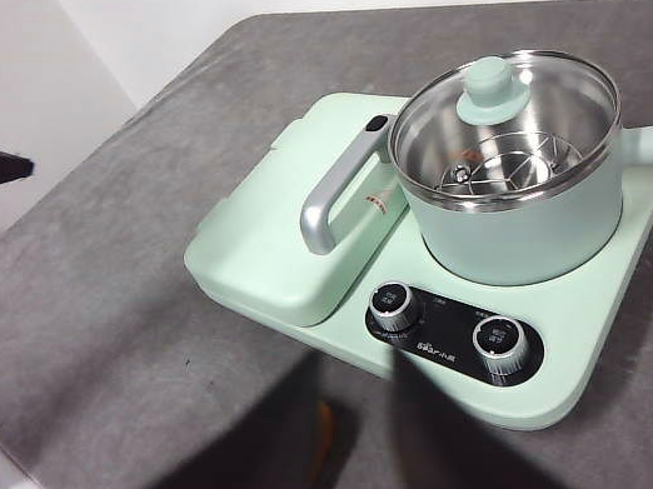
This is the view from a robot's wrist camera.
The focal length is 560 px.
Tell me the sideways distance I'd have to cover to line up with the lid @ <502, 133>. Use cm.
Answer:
10.1 cm to the right
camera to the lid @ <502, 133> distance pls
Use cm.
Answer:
around 38.5 cm
